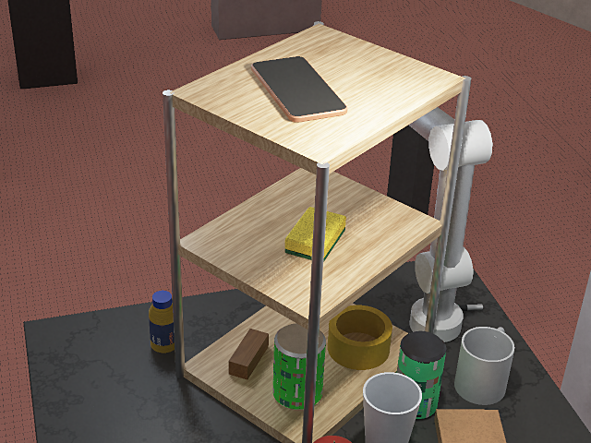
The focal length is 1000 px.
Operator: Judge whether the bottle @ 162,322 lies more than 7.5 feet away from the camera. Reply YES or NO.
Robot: NO.
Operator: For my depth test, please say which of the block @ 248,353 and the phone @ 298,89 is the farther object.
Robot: block
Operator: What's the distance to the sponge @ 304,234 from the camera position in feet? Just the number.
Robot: 4.5
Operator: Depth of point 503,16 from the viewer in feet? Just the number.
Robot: 14.7
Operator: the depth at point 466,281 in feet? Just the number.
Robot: 5.2
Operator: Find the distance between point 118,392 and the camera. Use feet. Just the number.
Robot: 4.9
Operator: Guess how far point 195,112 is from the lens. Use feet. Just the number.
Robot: 4.1
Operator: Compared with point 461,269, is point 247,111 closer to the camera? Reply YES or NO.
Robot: YES.
